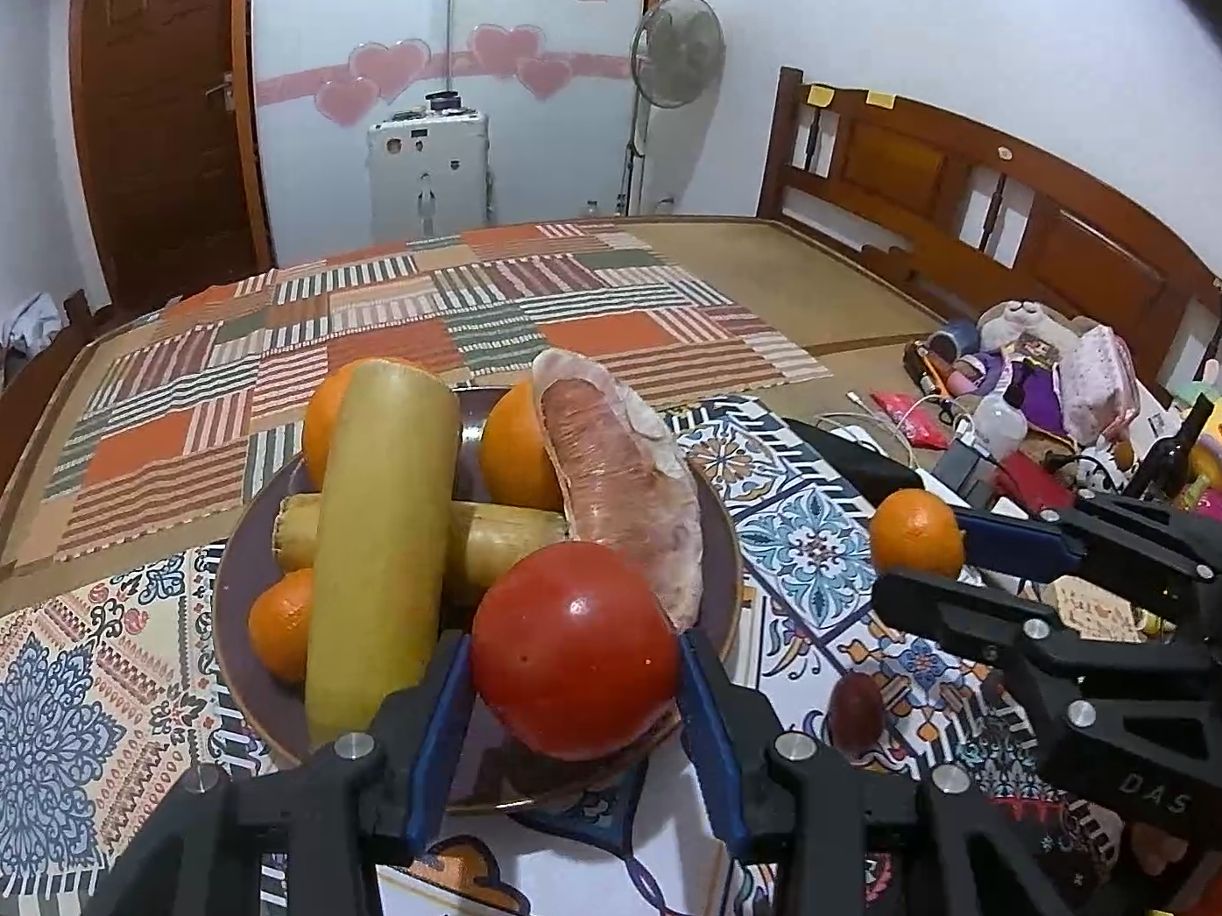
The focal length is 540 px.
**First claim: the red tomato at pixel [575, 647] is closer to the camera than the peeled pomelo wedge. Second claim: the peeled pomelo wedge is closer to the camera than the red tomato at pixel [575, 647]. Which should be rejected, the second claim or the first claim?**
the second claim

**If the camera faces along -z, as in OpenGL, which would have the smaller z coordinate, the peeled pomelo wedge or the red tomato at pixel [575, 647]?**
the peeled pomelo wedge

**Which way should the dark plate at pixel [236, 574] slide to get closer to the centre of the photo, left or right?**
right

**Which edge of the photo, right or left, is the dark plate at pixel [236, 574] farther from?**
right

